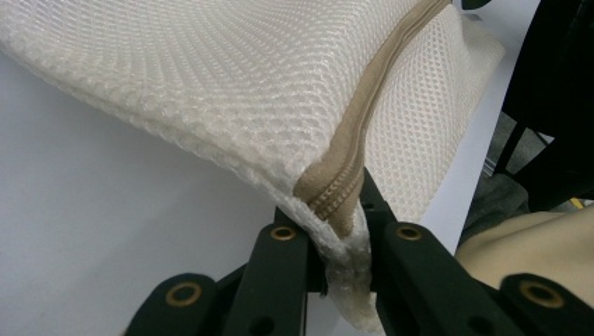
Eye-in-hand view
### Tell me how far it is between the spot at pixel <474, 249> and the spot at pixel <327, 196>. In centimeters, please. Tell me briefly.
Close to 18.9 centimetres.

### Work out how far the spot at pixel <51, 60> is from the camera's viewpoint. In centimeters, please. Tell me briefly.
Roughly 9.2 centimetres from the viewpoint.

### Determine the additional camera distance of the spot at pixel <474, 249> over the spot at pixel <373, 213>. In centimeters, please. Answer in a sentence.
I'd say 13.4 centimetres.

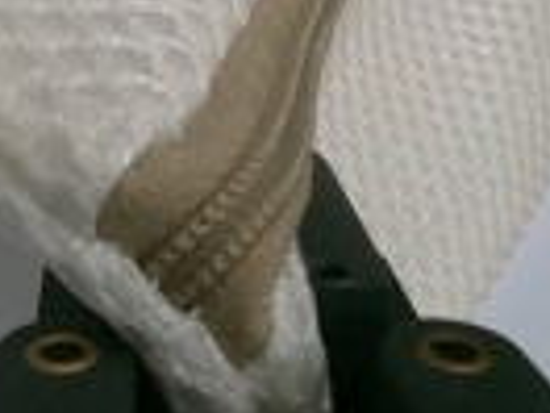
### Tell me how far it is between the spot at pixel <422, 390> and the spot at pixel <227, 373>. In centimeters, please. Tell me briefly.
Close to 1.6 centimetres.

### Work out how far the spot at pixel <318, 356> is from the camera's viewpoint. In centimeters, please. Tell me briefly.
Roughly 7.8 centimetres from the viewpoint.

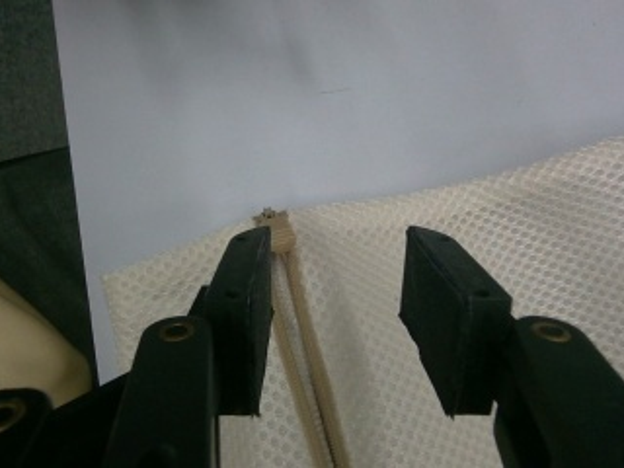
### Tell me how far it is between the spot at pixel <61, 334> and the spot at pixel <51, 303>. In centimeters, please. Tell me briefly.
Close to 1.8 centimetres.

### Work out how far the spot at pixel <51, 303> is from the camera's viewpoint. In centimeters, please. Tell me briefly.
Roughly 21.8 centimetres from the viewpoint.

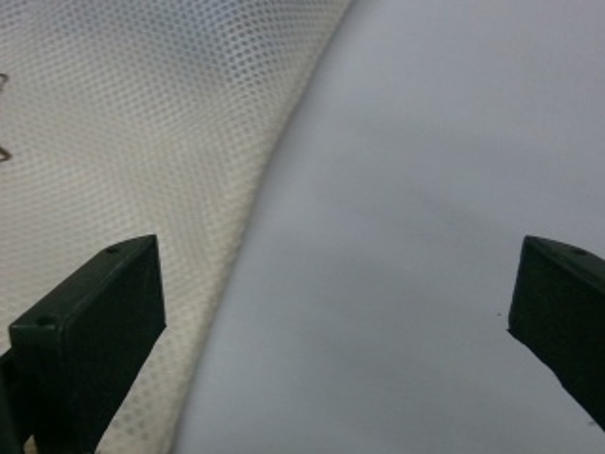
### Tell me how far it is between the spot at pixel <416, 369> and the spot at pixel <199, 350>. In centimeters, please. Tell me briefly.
Close to 8.0 centimetres.

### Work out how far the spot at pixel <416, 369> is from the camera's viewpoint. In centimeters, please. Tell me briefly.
Roughly 14.9 centimetres from the viewpoint.

